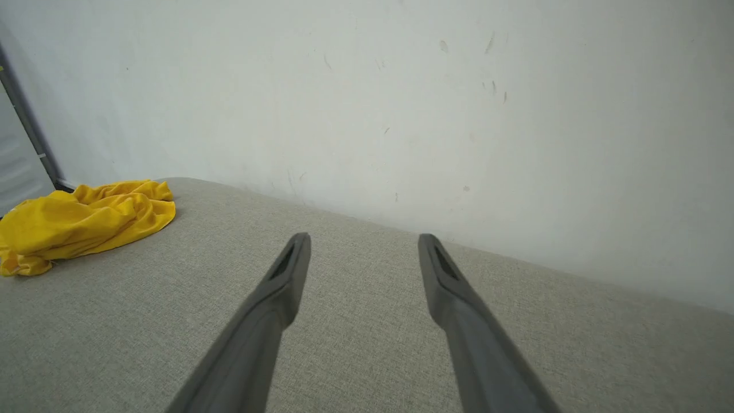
Depth ordering question: the surface at [344, 83] in front of the garment at [79, 220] relative to the camera? Return a boolean.
Answer:
False
Is the surface at [653, 319] less than 71 centimetres from the camera? Return a boolean.
Answer:
True
which one is more distant the surface at [495, 155] or the surface at [542, 343]
Answer:
The surface at [495, 155].
what is distance of the surface at [593, 240] to the camera
(in centimetres)
Answer:
Roughly 43.1 centimetres.
What's the distance from my viewpoint to the surface at [636, 359] (centimetres)?
Answer:
Roughly 24.6 centimetres.
Let me know the depth of the surface at [520, 111]. (in centimetres)
Answer:
Roughly 39.9 centimetres.
Find the distance between the surface at [344, 83] and the garment at [79, 220]. (in centimetres)
Answer:
Roughly 42.3 centimetres.
